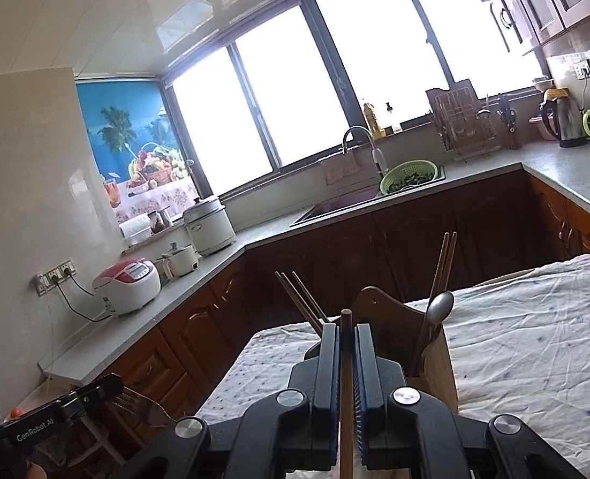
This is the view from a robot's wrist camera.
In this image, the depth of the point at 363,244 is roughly 151.7 cm.
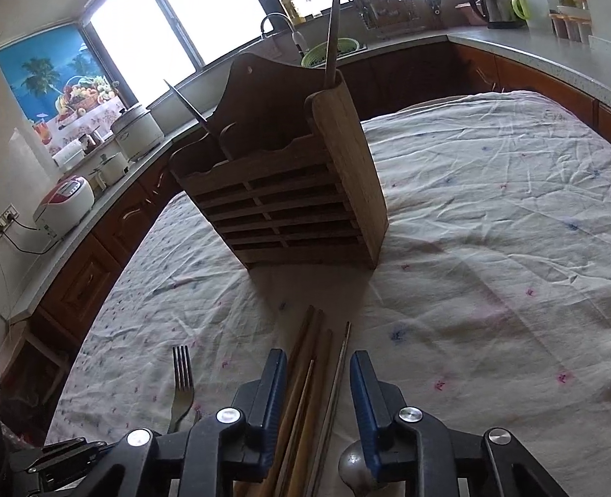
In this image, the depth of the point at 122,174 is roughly 134.3 cm.
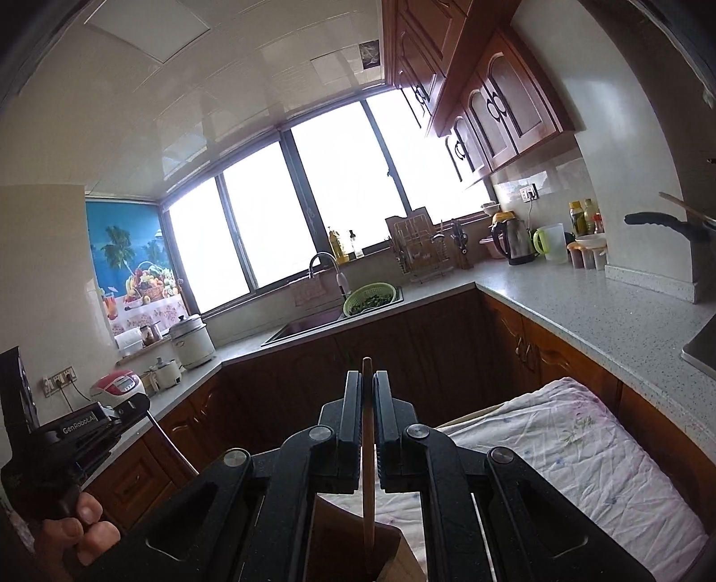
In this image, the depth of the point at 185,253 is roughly 211.6 cm.
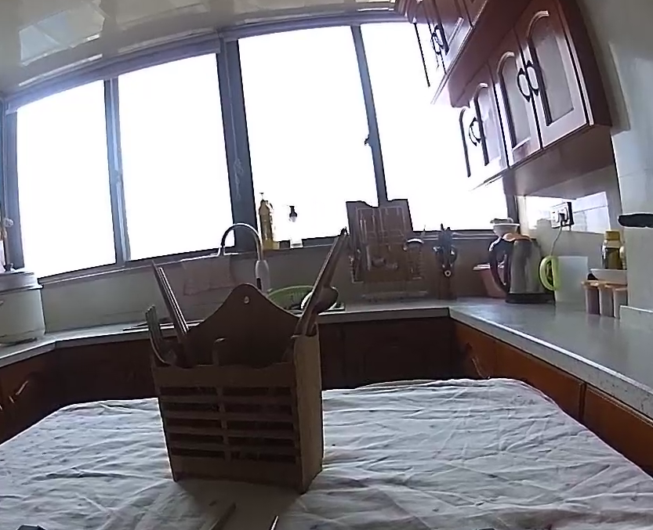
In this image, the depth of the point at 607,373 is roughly 55.2 cm.
